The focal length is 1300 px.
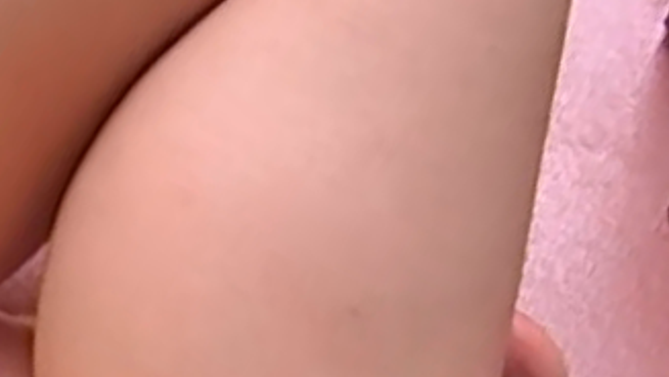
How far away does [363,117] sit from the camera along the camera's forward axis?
0.966 feet

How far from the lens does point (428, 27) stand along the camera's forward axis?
30.0 cm

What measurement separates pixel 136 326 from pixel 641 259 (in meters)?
0.237

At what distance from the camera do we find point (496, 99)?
12.23 inches

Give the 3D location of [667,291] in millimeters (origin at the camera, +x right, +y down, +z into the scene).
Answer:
(120, 37, 463)

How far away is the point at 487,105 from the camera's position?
0.309 metres

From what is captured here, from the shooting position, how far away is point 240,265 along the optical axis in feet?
0.939

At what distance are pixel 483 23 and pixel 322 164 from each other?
5.2 centimetres

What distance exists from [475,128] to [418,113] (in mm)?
17

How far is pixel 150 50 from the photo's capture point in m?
0.325

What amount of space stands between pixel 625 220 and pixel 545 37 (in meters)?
0.176

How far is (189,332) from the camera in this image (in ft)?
0.938

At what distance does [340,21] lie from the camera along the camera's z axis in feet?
0.992

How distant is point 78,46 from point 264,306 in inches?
3.25

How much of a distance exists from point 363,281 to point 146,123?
0.064 m

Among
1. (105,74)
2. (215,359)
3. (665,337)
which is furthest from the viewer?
(665,337)

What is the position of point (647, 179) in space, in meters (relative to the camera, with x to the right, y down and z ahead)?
(0.120, -0.004, 0.494)

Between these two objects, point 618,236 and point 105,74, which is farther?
point 618,236

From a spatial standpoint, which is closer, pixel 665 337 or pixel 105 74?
pixel 105 74

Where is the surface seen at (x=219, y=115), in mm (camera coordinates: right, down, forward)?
(-26, -16, 297)

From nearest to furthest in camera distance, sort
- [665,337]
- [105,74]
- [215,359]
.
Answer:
[215,359] < [105,74] < [665,337]

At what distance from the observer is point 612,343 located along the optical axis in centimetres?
44.5

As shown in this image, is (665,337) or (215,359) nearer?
(215,359)
